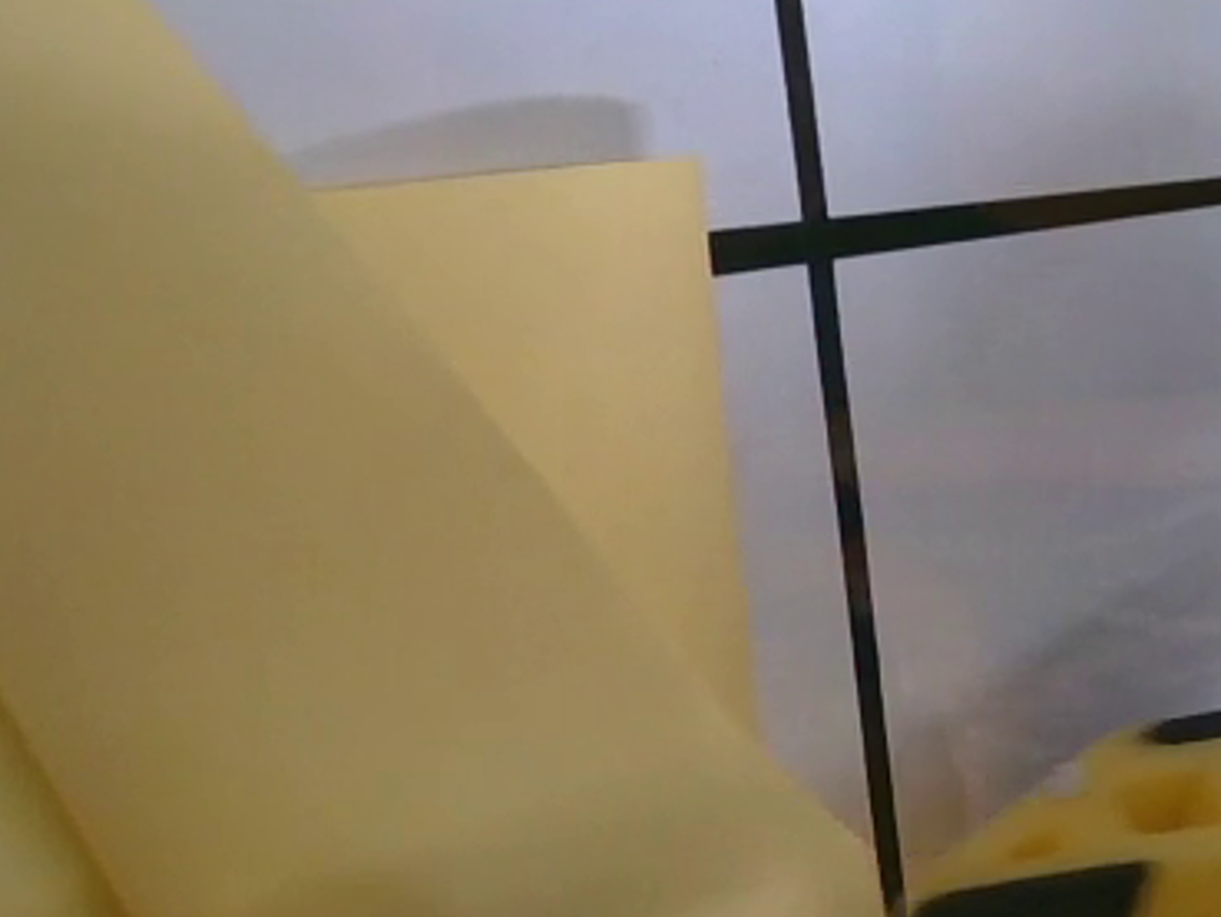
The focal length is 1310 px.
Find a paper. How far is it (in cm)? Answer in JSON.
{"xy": [349, 706], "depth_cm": 8.7}
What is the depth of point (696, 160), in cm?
11.2
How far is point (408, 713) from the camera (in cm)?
9.0
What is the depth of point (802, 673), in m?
0.128
